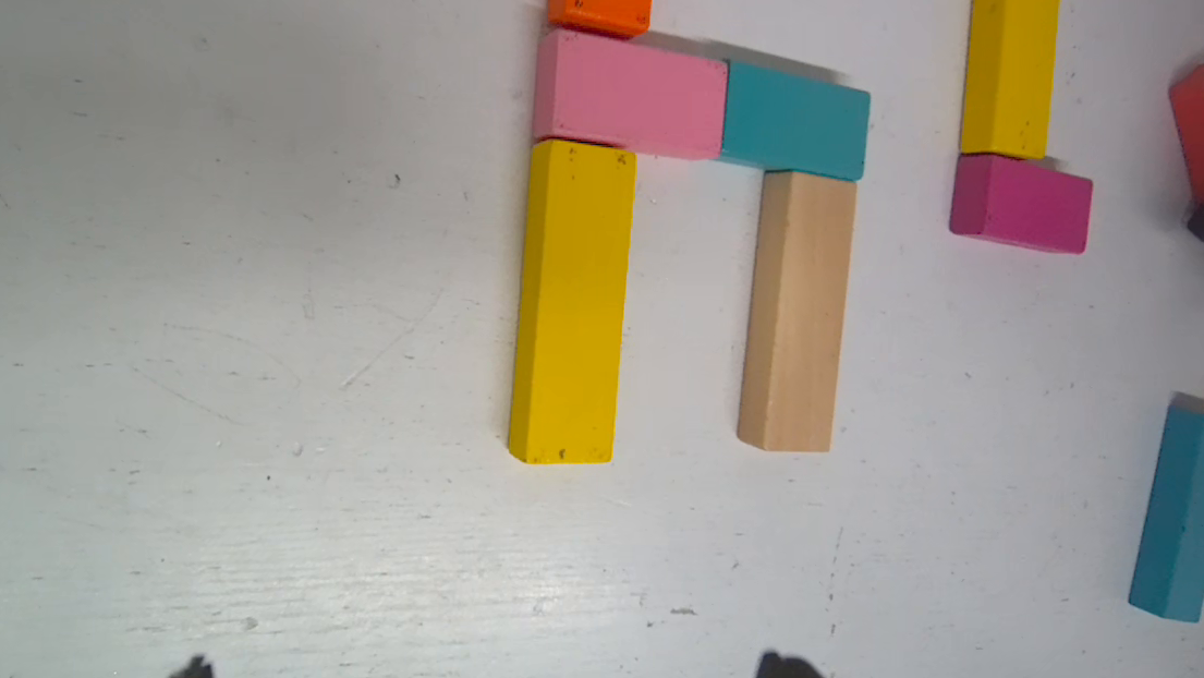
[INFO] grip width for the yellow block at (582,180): 31 mm.
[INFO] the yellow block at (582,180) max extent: 88 mm.
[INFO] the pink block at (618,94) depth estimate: 215 mm.
